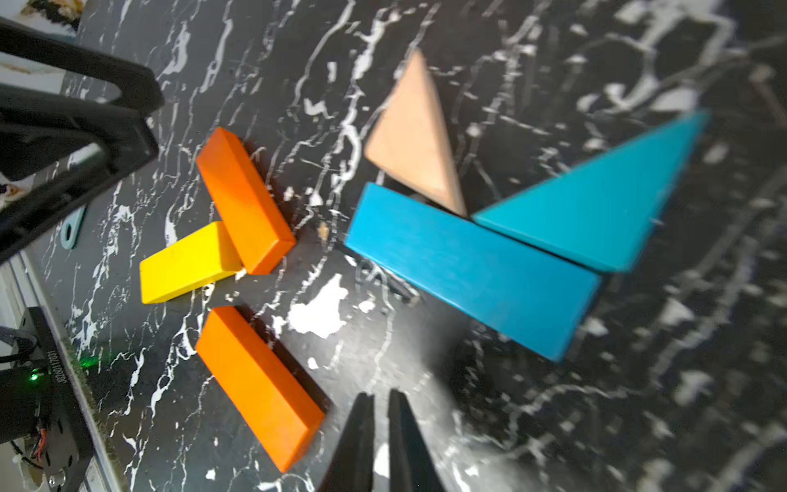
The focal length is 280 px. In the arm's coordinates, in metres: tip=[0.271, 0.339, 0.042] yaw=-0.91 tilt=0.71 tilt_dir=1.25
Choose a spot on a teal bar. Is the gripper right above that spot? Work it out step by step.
Teal bar: pixel (469, 267)
Going straight down, the gripper lands at: (412, 379)
Error right in the picture ≈ 0.027 m
Error up in the picture ≈ 0.045 m
Picture right, in the arm's axes = (cos(yaw), sin(yaw)) = (cos(-0.91), sin(-0.91)) = (0.614, -0.790)
Picture up, in the arm's axes = (-sin(yaw), cos(yaw)) = (0.790, 0.614)
Move = error right × picture right + error up × picture up = 0.027 × (0.614, -0.790) + 0.045 × (0.790, 0.614) = (0.052, 0.006) m
Target = tip + move = (0.271, 0.339) + (0.052, 0.006) = (0.323, 0.345) m
Length of the move = √(0.052² + 0.006²) = 0.052 m
Lined up (within 0.02 m)? 0.052 ≥ 0.02, so no
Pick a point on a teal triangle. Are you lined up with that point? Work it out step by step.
Teal triangle: pixel (596, 205)
Going straight down, the gripper lands at: (412, 379)
Error right in the picture ≈ 0.062 m
Error up in the picture ≈ 0.059 m
Picture right, in the arm's axes = (cos(yaw), sin(yaw)) = (cos(-0.91), sin(-0.91)) = (0.614, -0.790)
Picture up, in the arm's axes = (-sin(yaw), cos(yaw)) = (0.790, 0.614)
Move = error right × picture right + error up × picture up = 0.062 × (0.614, -0.790) + 0.059 × (0.790, 0.614) = (0.085, -0.013) m
Target = tip + move = (0.271, 0.339) + (0.085, -0.013) = (0.356, 0.326) m
Length of the move = √(0.085² + (-0.013)²) = 0.086 m
Lined up (within 0.02 m)? 0.086 ≥ 0.02, so no
